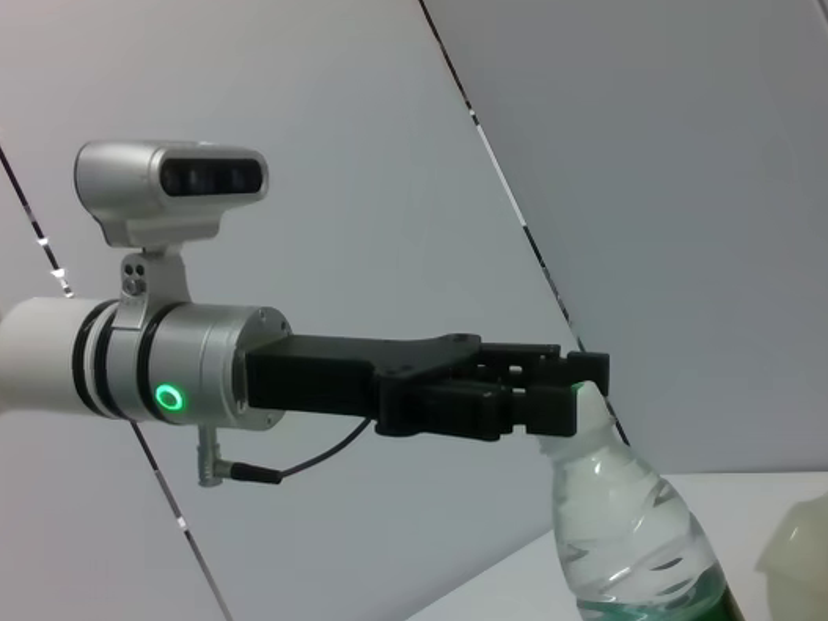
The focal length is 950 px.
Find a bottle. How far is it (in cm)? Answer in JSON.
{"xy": [643, 573], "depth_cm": 37.4}
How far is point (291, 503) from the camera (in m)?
0.838
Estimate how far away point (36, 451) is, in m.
0.754
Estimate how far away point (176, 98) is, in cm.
81.7
